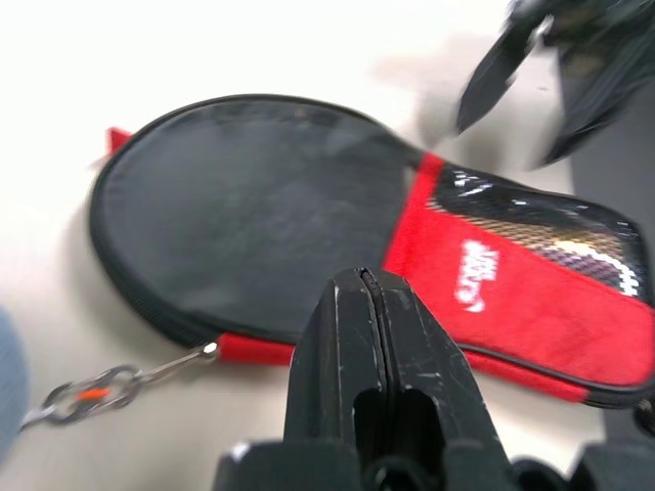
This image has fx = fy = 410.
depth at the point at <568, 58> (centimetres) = 21.7
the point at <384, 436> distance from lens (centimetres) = 6.3
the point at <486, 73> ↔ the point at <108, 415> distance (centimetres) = 25.3
